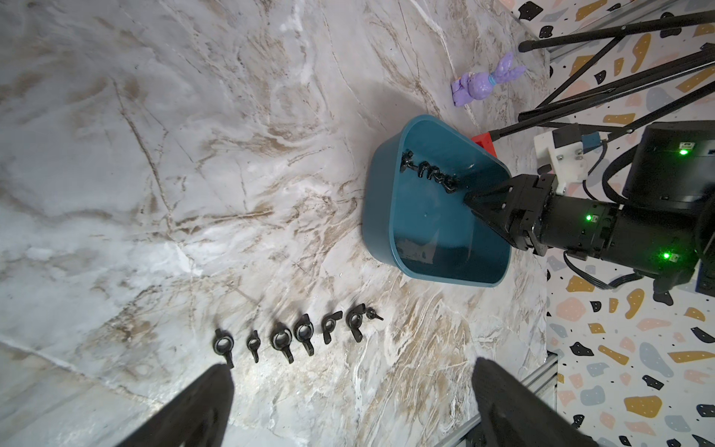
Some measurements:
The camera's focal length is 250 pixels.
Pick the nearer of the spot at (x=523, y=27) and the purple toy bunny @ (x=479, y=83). The purple toy bunny @ (x=479, y=83).
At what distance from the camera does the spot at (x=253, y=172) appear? ~0.230 m.
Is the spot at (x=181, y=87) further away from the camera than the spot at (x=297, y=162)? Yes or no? No.
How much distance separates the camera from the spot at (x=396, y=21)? ~0.324 m.
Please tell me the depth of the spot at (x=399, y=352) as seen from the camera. ~0.335 m.
